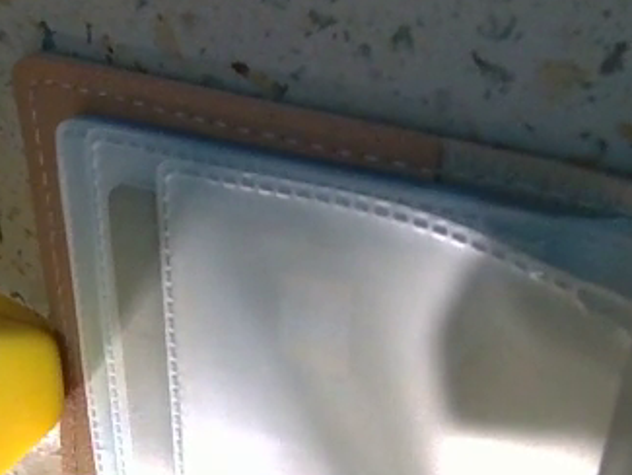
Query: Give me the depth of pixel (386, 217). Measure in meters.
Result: 0.077 meters.
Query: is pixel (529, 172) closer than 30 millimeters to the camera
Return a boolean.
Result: False
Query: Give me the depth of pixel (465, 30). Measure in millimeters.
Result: 72 millimeters.
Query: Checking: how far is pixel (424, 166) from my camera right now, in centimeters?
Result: 7.6 centimeters.
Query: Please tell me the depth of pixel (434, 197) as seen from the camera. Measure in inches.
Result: 2.9 inches.
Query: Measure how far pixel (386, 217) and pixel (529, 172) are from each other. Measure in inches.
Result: 0.6 inches.
